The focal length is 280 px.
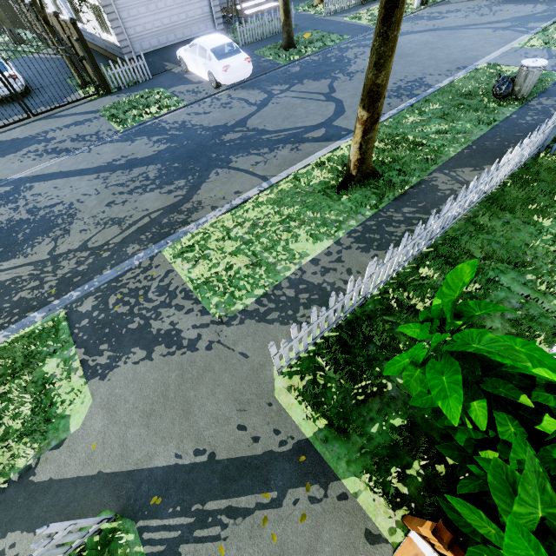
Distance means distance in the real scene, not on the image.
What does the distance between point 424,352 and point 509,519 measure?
1.19 meters

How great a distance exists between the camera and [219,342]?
491 cm

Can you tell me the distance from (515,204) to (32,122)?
1748 centimetres

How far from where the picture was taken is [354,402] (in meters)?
3.96

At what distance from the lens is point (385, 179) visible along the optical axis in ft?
23.7

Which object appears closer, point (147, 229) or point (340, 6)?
point (147, 229)

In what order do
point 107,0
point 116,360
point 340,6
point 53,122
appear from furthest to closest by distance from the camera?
1. point 340,6
2. point 107,0
3. point 53,122
4. point 116,360

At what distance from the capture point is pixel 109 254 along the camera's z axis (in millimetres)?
6750

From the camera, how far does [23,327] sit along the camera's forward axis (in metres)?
5.71

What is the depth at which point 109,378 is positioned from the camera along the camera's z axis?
4734 millimetres

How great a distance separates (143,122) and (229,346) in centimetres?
1067

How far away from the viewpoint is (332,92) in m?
11.0

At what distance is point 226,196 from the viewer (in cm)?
766

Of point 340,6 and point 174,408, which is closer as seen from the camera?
point 174,408

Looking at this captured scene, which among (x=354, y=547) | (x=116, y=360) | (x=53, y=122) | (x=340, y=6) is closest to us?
(x=354, y=547)

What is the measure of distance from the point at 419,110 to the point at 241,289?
351 inches

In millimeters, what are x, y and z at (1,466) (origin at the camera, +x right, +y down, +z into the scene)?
(-4071, 2780, 4090)

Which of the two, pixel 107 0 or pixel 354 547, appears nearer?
pixel 354 547

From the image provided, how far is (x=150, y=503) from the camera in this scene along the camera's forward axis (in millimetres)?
3617

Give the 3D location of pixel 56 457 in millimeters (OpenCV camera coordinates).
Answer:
(-3237, 2627, 4070)

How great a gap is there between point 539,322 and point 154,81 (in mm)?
17185

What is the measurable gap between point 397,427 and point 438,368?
204cm

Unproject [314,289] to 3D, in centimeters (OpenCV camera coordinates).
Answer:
(70, 23, 537)
